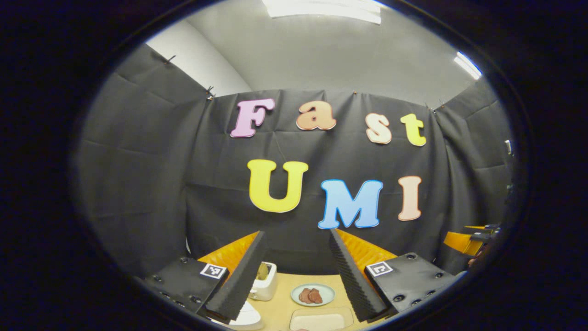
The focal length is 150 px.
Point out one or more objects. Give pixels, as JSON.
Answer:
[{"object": "white toaster", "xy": [265, 282]}, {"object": "cream rectangular tray", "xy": [322, 318]}]

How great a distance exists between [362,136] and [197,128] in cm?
122.7

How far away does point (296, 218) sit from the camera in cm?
77.6

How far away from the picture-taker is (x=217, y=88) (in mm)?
1616

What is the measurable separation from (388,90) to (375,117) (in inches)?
81.93

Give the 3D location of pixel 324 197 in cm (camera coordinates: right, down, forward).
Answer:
(16.6, 19.2, 78.0)

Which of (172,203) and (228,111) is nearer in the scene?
(172,203)

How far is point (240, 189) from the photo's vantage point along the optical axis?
83.9 centimetres

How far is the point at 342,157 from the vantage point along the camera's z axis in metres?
0.810

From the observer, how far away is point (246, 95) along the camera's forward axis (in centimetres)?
101.1

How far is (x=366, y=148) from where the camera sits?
79.3cm

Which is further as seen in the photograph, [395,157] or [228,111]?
[228,111]

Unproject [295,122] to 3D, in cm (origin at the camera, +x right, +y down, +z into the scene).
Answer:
(0.4, -33.3, 91.7)

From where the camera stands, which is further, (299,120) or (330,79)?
(330,79)

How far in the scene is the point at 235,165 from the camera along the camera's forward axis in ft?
2.896

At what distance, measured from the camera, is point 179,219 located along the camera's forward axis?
0.726m

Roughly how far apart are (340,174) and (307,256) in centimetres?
59.6

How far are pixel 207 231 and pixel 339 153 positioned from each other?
1.043 m
